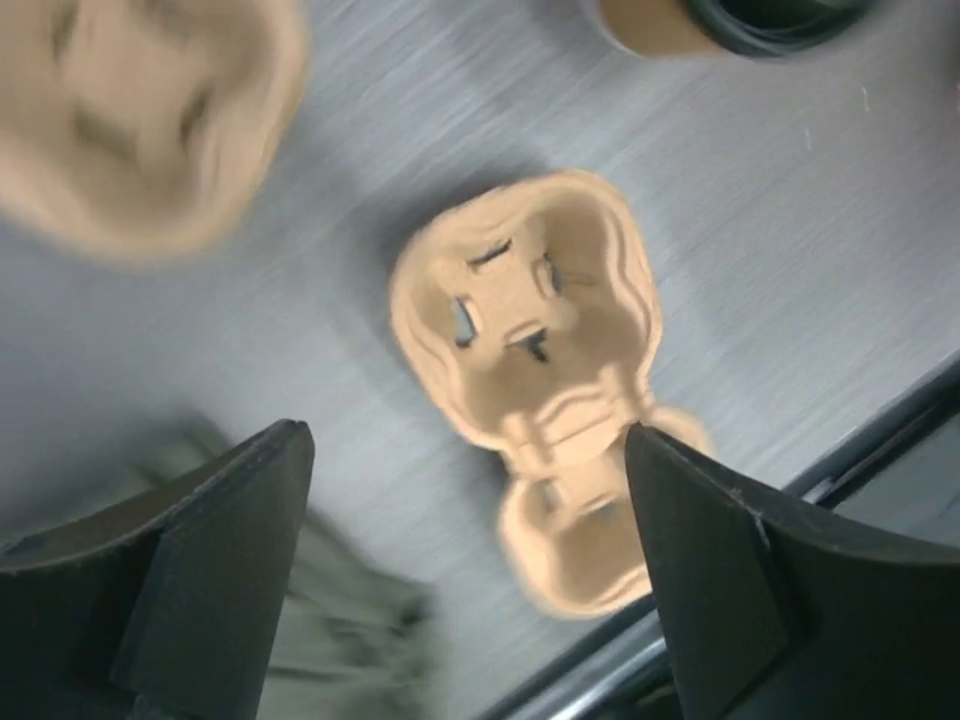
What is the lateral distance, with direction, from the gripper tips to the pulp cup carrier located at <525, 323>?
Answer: The arm's lateral step to align the jaws with the pulp cup carrier located at <525, 323> is 1.0in right.
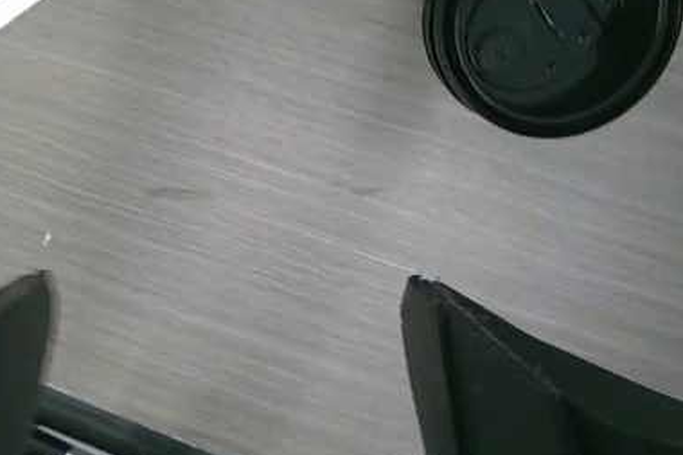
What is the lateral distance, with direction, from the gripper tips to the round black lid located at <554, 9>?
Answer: The arm's lateral step to align the jaws with the round black lid located at <554, 9> is 5.0in right.
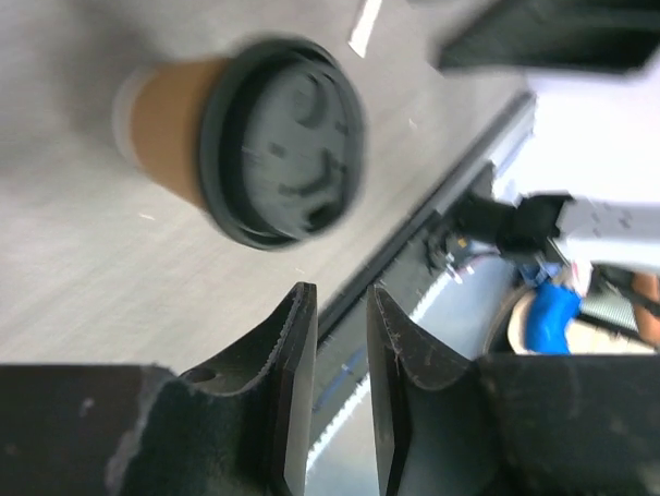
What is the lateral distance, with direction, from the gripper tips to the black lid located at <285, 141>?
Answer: The arm's lateral step to align the jaws with the black lid located at <285, 141> is 0.8in left.
